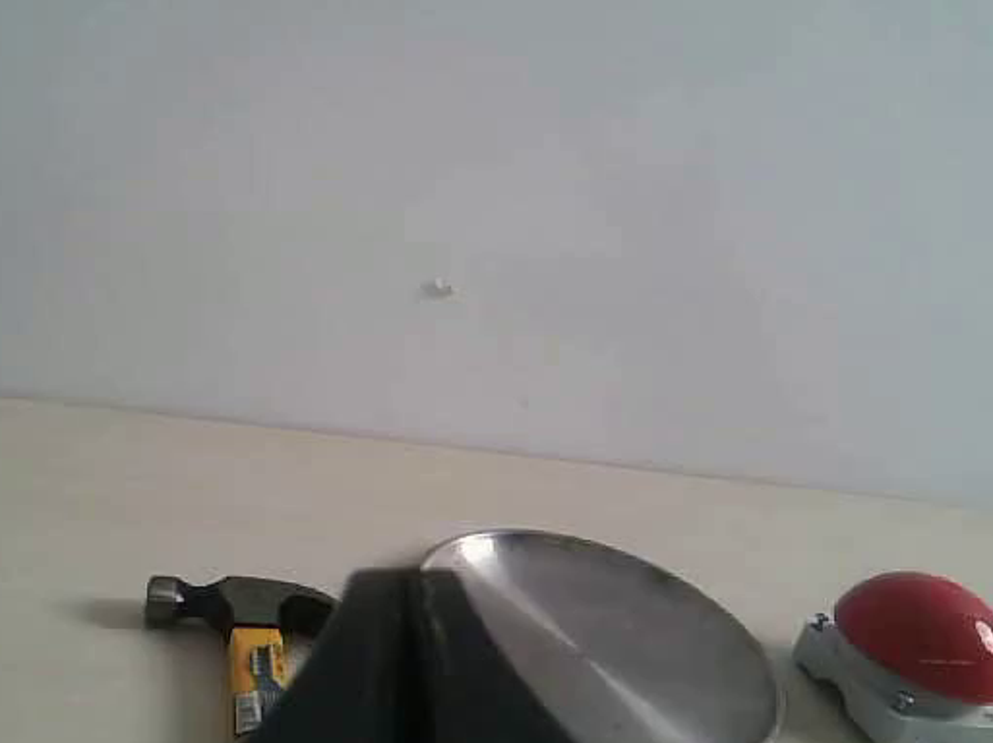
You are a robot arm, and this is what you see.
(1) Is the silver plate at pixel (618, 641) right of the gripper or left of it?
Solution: right
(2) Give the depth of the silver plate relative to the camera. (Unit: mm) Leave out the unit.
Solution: 535
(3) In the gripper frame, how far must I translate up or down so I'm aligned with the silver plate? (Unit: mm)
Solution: 250 down
